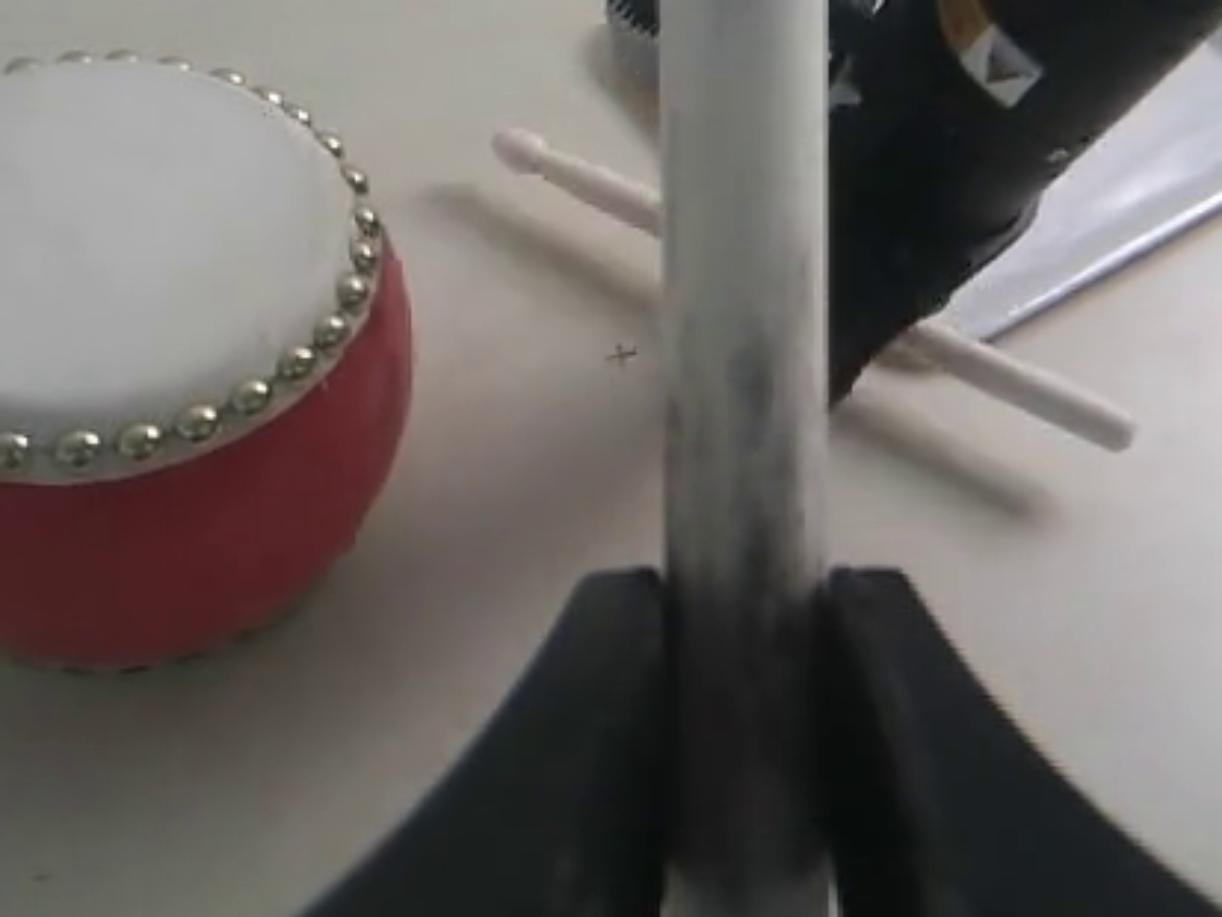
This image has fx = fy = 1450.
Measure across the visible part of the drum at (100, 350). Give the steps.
Physical span ≈ 14.3 cm
Opposite edges: (100, 60), (100, 667)
Span in the image = 667 - 60 = 607 px
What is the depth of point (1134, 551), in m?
0.45
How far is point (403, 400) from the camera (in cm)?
36.8
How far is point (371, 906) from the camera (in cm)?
7.1
